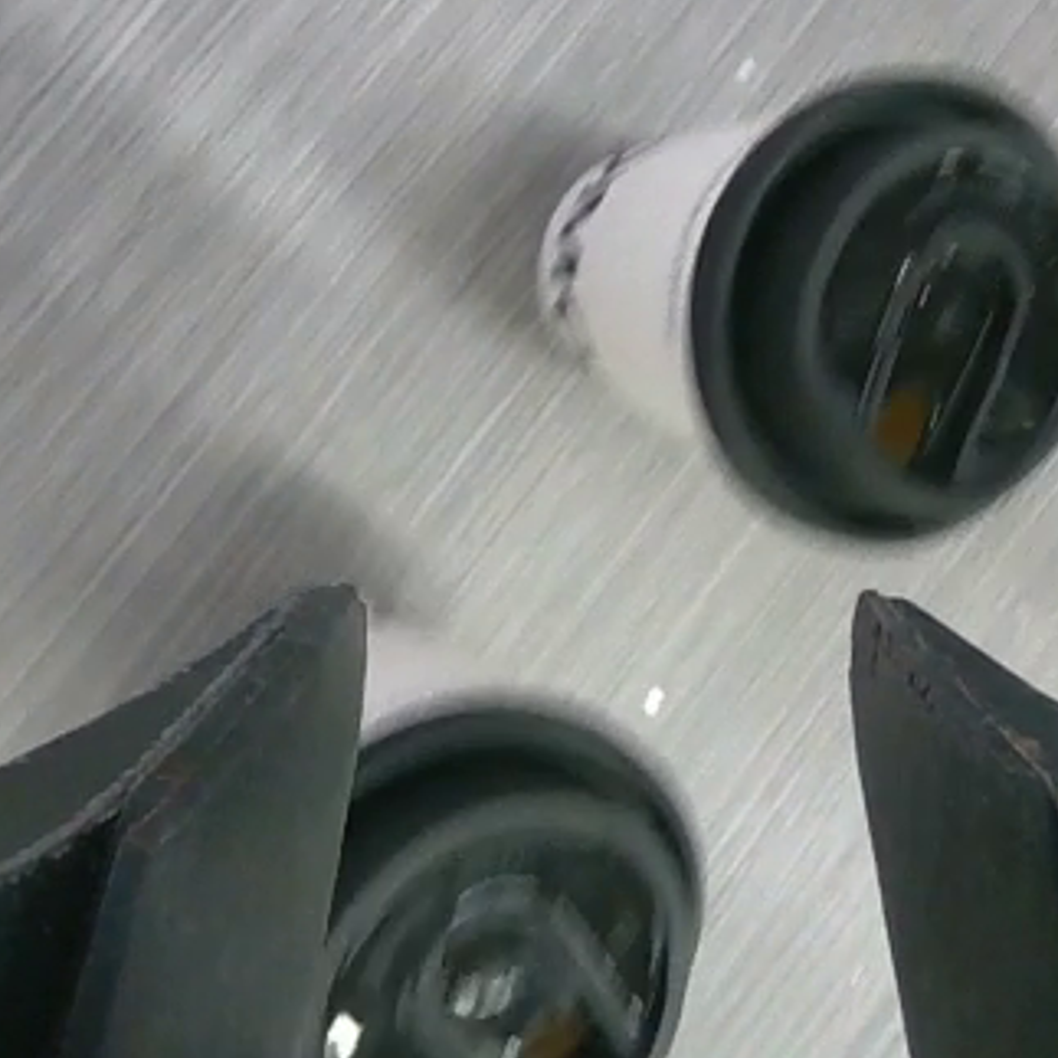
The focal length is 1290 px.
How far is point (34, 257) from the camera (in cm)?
27.0
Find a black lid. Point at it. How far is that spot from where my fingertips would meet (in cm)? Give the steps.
Where the fingertips would meet: at (602, 607), depth ≈ 14.9 cm
Black lid: at (902, 276), depth ≈ 22.2 cm
Forward = object depth - fingertip depth = 22.2 - 14.9 = 7.3 cm
Right of the fingertips ≈ 5.0 cm
Down from the fingertips ≈ -4.8 cm
Distance = √(forward² + right² + down²) = √(7.3² + 5.0² + (-4.8)²) = 10.1 cm
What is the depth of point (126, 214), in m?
0.276
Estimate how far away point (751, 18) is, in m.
0.334
